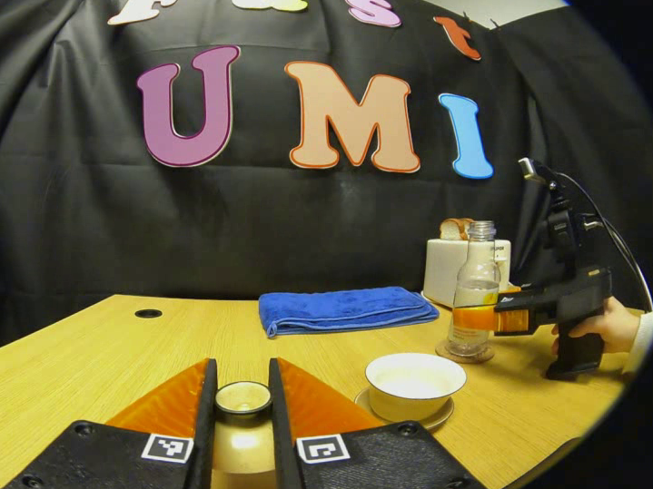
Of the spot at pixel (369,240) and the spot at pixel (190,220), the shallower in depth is the spot at pixel (190,220).
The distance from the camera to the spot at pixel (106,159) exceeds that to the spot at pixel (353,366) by 14.7 centimetres.
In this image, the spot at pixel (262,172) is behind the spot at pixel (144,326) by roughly 22.0 centimetres.
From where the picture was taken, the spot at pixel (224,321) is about 48.2 centimetres away.
